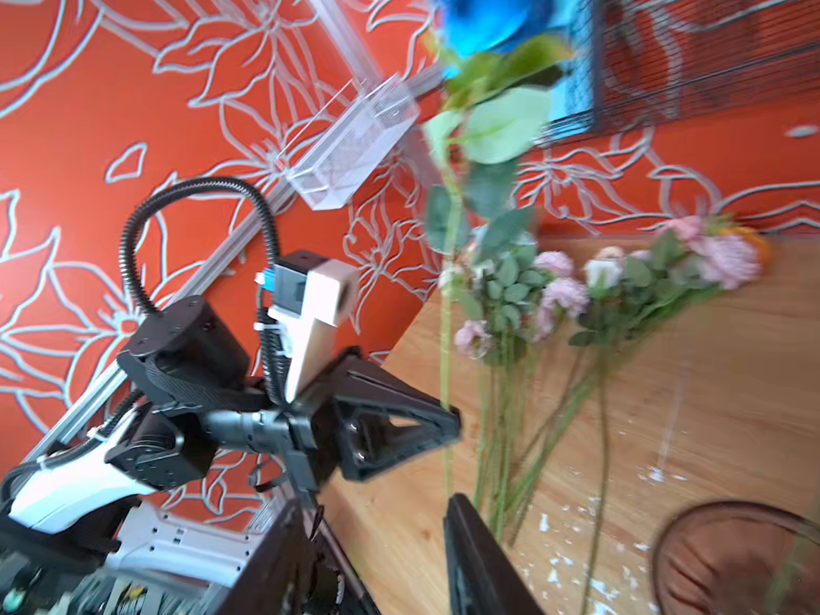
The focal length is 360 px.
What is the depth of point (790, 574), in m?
0.316
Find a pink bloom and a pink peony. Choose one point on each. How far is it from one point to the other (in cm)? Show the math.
Pink bloom: at (731, 267), depth ≈ 43.3 cm
Pink peony: at (564, 291), depth ≈ 59.5 cm
Gap across the image ≈ 11.9 cm
Depth gap = 59.5 − 43.3 = 16.2 cm
Distance = √(gap across the image² + depth gap²) = √(11.9² + 16.2²) = 20.1 cm
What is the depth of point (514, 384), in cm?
61.1
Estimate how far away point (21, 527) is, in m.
0.365
